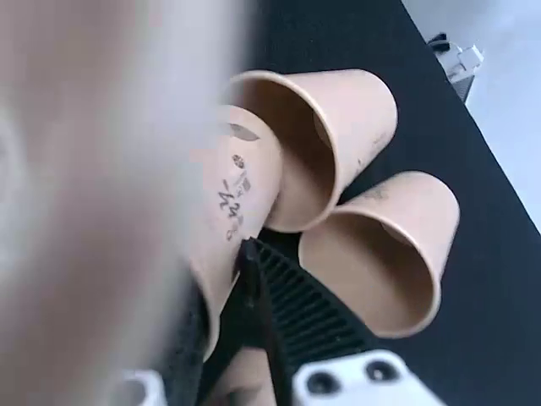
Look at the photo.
Going by depth from the camera, is the point at column 356, row 203 the nearer one relative to the point at column 422, row 65? True or false?

True.

is the point at column 380, row 54 closer than 510 millimeters to the camera
True or false?

True.

Is it the point at column 438, row 120 or the point at column 379, row 375 that's farther from the camera? Answer in a sentence.

From the camera's viewpoint, the farther of the point at column 438, row 120 and the point at column 379, row 375 is the point at column 438, row 120.

What depth would a depth sensor at the camera report for the point at column 442, row 122? Answer in a sentence.

From the lens, the point at column 442, row 122 is about 317 millimeters away.

